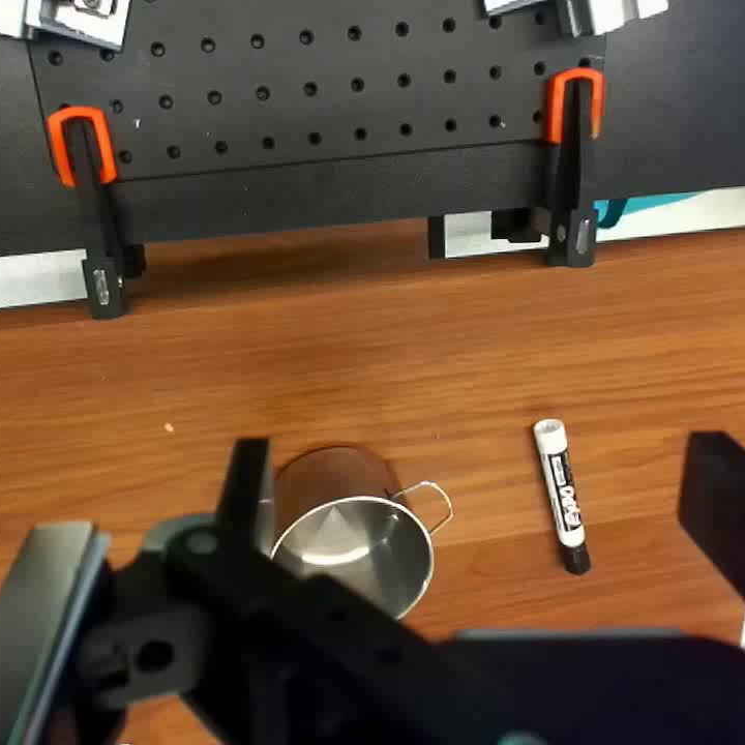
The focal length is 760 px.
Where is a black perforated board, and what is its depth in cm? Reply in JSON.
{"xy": [249, 84], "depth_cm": 39.8}
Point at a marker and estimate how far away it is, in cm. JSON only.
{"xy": [548, 430], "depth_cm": 49.1}
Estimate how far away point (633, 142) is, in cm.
44.7
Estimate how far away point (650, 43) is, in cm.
42.5
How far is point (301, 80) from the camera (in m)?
0.401
